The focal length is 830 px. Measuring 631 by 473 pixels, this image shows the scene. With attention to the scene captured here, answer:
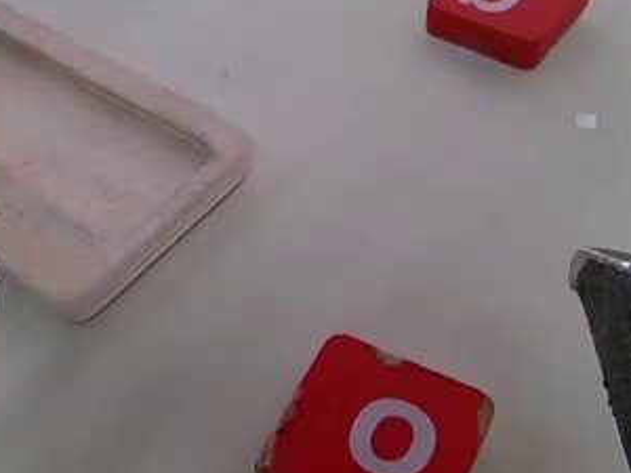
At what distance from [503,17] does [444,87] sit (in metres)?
0.02

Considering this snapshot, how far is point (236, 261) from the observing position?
0.17 m

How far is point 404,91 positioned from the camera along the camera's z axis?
209 mm

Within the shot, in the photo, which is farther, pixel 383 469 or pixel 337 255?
pixel 337 255

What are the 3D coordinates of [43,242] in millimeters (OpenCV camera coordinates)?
(-59, 1, 174)

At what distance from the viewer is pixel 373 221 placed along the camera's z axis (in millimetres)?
182

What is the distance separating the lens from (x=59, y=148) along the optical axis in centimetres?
19.5

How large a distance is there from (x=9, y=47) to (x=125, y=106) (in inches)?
1.73

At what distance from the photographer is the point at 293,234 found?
0.18m

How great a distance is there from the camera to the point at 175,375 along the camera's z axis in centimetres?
15.7

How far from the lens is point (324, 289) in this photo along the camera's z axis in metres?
0.17

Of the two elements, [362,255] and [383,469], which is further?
[362,255]

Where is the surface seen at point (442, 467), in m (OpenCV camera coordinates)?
(0.019, 0.036, 0.132)

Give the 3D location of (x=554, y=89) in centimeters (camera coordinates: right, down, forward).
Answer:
(5.6, -3.5, 20.8)

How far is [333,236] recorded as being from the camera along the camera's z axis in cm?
18.0

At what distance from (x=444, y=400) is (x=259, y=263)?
53 millimetres

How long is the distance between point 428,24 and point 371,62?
0.02 metres

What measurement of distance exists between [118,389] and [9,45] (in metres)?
0.11

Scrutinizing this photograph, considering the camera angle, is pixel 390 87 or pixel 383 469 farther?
pixel 390 87

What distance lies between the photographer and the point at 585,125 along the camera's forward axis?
200mm
